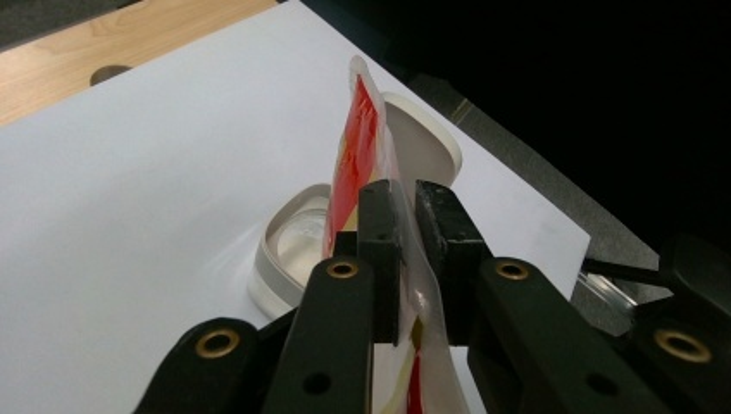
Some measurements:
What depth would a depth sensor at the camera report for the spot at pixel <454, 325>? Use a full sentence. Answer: Seen from the camera, the spot at pixel <454, 325> lies at a depth of 8.3 cm.
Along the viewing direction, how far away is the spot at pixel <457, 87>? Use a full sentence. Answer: The spot at pixel <457, 87> has a depth from the camera of 125.4 cm.
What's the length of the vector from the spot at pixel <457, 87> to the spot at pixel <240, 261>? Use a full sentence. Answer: The distance separating the spot at pixel <457, 87> and the spot at pixel <240, 261> is roughly 112.0 cm.
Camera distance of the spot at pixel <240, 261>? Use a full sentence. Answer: The picture puts the spot at pixel <240, 261> at a depth of 31.6 cm.
